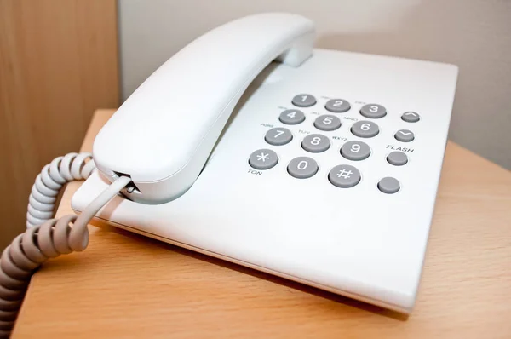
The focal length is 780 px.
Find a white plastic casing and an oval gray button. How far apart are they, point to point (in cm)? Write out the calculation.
White plastic casing: at (314, 206), depth ≈ 35.2 cm
Oval gray button: at (302, 167), depth ≈ 37.1 cm
Difference in the image plane ≈ 1.8 cm
Depth difference = 37.1 - 35.2 = 1.9 cm
Distance = √(difference in the image plane² + depth difference²) = √(1.8² + 1.9²) = 2.6 cm
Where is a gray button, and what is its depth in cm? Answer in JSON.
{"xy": [344, 176], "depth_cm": 36.4}
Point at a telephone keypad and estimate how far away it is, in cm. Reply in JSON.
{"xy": [324, 143], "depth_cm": 38.4}
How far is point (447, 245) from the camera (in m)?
0.377
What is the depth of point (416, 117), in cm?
40.5
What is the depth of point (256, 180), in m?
0.368
